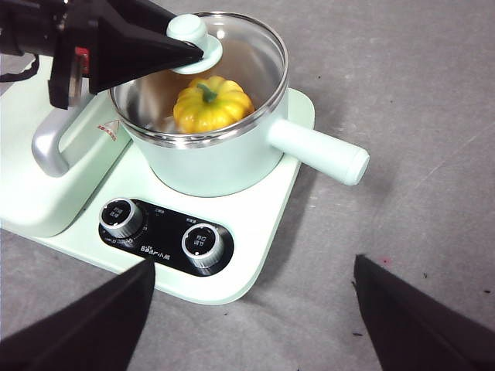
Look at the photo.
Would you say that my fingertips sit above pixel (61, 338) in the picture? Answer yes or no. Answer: Yes.
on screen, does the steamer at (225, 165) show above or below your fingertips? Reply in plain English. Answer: The steamer at (225, 165) appears above the fingertips in the shot.
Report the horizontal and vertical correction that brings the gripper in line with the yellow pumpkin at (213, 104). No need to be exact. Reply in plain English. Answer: Correction is 0.04 m to the left and 0.02 m up.
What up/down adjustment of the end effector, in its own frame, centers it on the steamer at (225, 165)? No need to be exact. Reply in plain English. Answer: For the arm to point straight at the steamer at (225, 165), its up/down shift in the tool frame is 0.02 m down.
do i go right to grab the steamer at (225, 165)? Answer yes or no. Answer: No
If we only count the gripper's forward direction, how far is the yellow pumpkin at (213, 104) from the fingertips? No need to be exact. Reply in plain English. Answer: About 0.24 m along the axis.
